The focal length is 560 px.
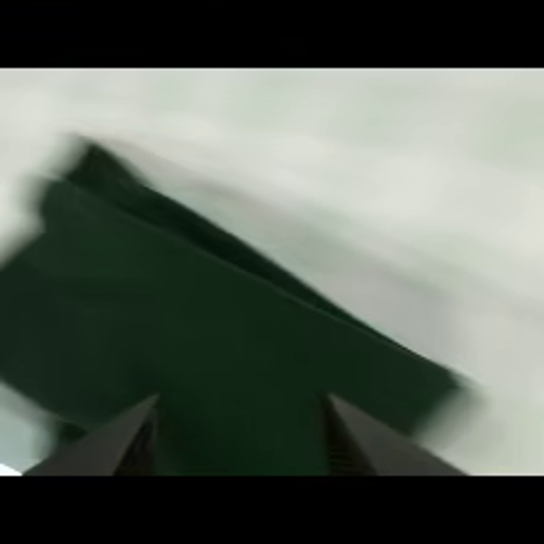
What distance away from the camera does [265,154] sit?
0.342 meters

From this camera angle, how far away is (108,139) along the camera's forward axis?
0.399 m

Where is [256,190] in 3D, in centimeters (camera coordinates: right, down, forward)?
(1.2, -6.9, 34.4)

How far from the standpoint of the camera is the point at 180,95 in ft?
1.218

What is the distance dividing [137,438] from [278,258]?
0.194m

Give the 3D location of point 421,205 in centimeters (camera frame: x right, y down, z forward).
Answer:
(9.9, -5.2, 29.7)

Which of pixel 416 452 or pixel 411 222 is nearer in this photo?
pixel 416 452

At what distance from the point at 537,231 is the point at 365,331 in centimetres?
9.8

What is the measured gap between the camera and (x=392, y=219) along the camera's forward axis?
304 millimetres

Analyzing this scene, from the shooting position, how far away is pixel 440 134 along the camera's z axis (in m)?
0.293

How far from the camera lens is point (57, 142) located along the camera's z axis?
0.422m

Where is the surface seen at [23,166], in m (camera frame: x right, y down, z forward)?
(-0.167, -0.107, 0.437)

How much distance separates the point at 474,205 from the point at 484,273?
3.5 centimetres

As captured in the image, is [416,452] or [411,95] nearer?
[416,452]

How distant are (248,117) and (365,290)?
0.432 feet

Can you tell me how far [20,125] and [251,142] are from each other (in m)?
0.205

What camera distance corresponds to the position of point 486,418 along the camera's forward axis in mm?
284

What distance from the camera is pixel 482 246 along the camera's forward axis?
282 millimetres

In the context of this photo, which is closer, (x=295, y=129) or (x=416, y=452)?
(x=416, y=452)

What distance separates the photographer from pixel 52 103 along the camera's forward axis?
0.426 metres
